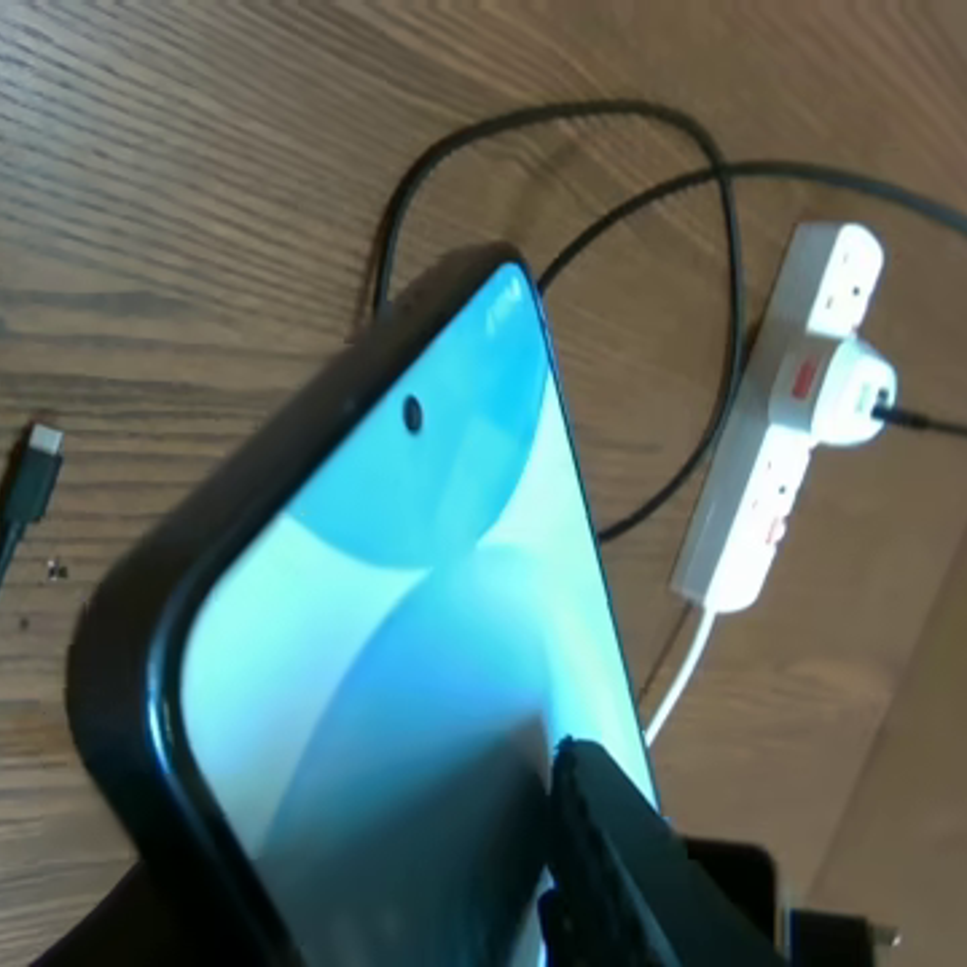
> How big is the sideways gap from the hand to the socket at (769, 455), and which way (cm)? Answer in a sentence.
Lining my fingers up with the socket at (769, 455) takes a sideways move of 19.5 centimeters right.
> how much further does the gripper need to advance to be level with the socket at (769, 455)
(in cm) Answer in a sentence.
Projected onto the approach axis, the distance from the fingertips to the socket at (769, 455) comes to 33.7 centimeters.
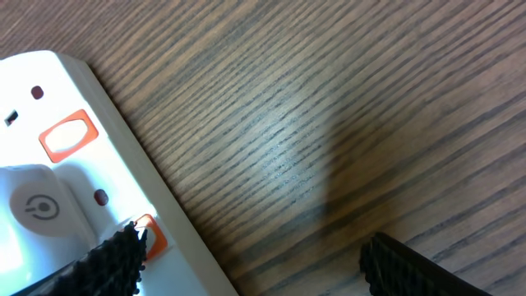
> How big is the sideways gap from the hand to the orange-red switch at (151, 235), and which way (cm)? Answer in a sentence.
Lining my fingers up with the orange-red switch at (151, 235) takes a sideways move of 4.3 centimeters left.
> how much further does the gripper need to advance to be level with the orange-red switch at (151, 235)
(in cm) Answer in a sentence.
Projected onto the approach axis, the distance from the fingertips to the orange-red switch at (151, 235) comes to 1.0 centimeters.
